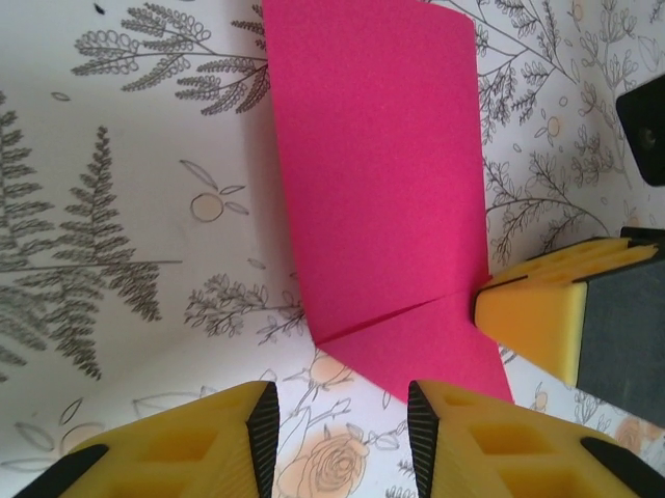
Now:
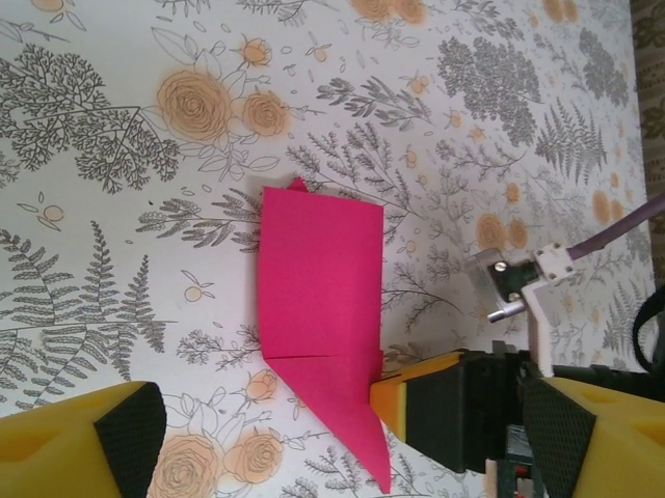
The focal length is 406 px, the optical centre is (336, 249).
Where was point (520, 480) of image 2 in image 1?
out of view
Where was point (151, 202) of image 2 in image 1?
[100, 9]
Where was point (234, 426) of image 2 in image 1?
[293, 430]
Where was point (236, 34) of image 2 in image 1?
out of view
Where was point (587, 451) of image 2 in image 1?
on the gripper
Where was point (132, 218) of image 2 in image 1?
[61, 42]
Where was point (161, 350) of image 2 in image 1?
[155, 315]
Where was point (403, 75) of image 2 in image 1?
out of view
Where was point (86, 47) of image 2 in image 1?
out of view
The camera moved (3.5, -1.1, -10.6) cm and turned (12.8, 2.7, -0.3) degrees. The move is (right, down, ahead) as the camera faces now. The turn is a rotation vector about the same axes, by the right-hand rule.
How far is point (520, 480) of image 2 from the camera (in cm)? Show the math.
In image 1: out of view, so can't triangulate
Depth ≈ 19.9 cm
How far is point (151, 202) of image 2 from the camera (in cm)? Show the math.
In image 1: (100, 9)
Lens distortion: small
Corrected for the turn = (100, 9) rotated by (-12.8, -2.7, 0.3) degrees = (100, 113)
Disparity in y = 113 − 202 = -89 px
Pixels from centre = 113 − 249 = -136 px
Depth = (focal length × move down − pixels from centre × move ahead) / disparity = (406 × (-1.1) − (-136) × (-10.6)) / (-89) = (-446.6 − 1441.6) / (-89) = -1888.2 / (-89) = 21.2 cm
